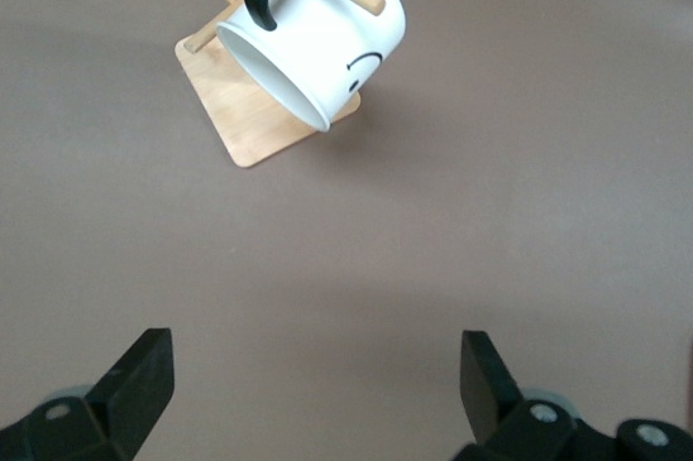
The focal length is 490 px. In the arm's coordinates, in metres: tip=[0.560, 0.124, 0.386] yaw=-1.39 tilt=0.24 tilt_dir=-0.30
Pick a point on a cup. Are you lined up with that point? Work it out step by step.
Cup: at (311, 47)
Going straight down, the gripper lands at: (301, 271)
Error right in the image: about 0.003 m
Error up in the image: about 0.146 m
Image right, in the arm's axes = (cos(yaw), sin(yaw)) = (cos(-1.39), sin(-1.39)) = (0.180, -0.984)
Image up, in the arm's axes = (-sin(yaw), cos(yaw)) = (0.984, 0.180)
Move = error right * image right + error up * image up = 0.003 * (0.180, -0.984) + 0.146 * (0.984, 0.180) = (0.144, 0.023) m
Target = tip + move = (0.560, 0.124) + (0.144, 0.023) = (0.704, 0.147) m
Length of the move = sqrt(0.144^2 + 0.023^2) = 0.146 m
Lined up (within 0.02 m)? 0.146 >= 0.02, so no
